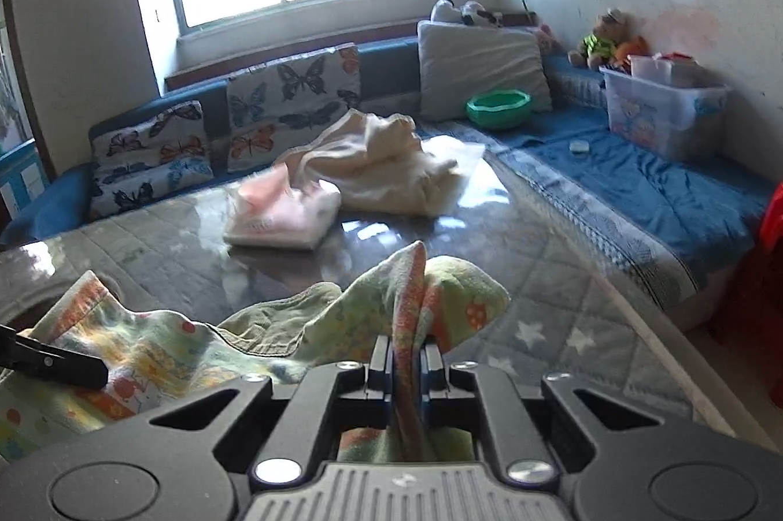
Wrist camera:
### If this photo were flipped top-to-bottom, on which side would the black round inset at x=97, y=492 appear, right or left?
Left.

### Stitching this image onto the right end of a panorama, would the plastic-wrapped packet at x=267, y=214 sit nearer the stitch line than the far edge?
Yes.

### If this photo were flipped left to right, which half would the black round inset appear in, right or left?
Right.

### To tow the plastic-wrapped packet at x=267, y=214 toward the nearer side edge of the picture, do you pull it right?
No.

### If the black round inset and the plastic-wrapped packet at x=267, y=214 swapped places, would the black round inset end up farther from the camera than it is now?
Yes.

